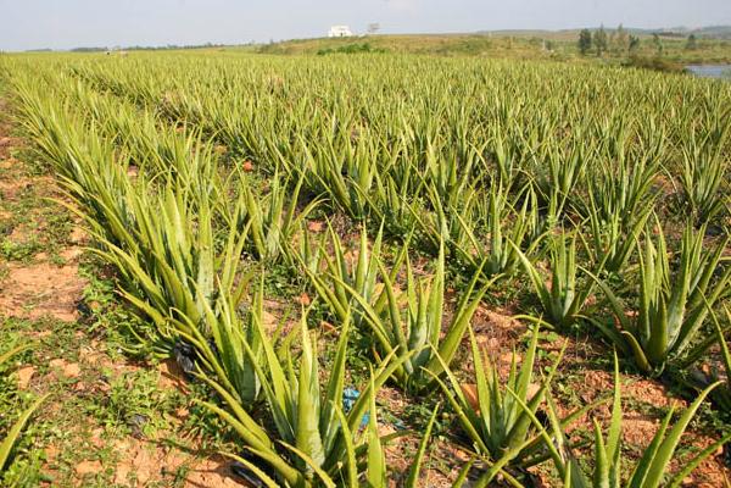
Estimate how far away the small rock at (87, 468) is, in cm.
154.7
